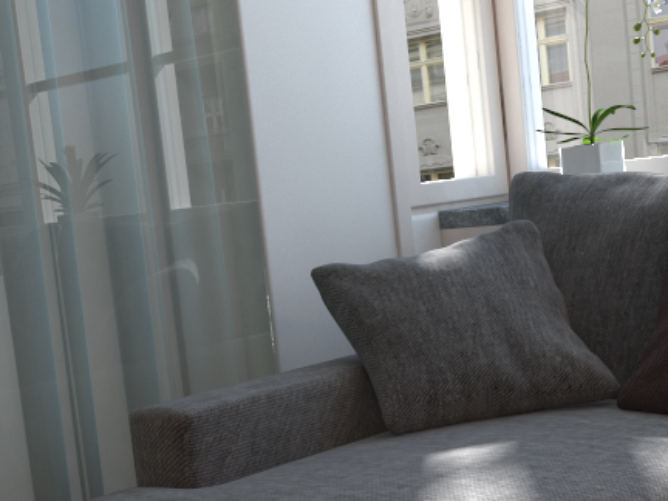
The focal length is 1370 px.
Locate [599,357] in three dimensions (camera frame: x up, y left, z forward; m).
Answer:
(-0.21, -0.51, 2.66)

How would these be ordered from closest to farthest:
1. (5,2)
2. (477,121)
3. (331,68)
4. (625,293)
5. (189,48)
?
1. (5,2)
2. (625,293)
3. (189,48)
4. (331,68)
5. (477,121)

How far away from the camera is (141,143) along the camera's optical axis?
8.89 feet

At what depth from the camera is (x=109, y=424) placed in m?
2.60

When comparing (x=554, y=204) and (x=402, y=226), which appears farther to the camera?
(x=402, y=226)

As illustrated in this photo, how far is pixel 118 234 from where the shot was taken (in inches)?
104

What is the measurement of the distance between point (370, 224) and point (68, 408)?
0.97 metres

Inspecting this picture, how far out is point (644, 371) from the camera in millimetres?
2456

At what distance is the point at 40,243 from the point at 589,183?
1.12m

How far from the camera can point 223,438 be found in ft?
7.65

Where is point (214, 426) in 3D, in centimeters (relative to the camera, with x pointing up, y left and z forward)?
(-30, 21, 232)

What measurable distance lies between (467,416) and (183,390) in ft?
1.96

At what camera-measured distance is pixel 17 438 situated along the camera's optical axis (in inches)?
96.2

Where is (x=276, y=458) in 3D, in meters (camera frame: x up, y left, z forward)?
(-0.37, 0.10, 2.42)

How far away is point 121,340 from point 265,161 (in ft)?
1.83

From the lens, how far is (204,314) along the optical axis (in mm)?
2814

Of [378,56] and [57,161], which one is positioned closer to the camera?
[57,161]

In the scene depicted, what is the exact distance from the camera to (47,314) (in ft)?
8.24

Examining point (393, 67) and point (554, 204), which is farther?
point (393, 67)

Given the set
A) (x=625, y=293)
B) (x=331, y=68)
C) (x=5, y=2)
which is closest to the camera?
(x=5, y=2)

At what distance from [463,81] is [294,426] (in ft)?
123

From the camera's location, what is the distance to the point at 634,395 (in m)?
2.45

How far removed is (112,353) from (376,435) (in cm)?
53
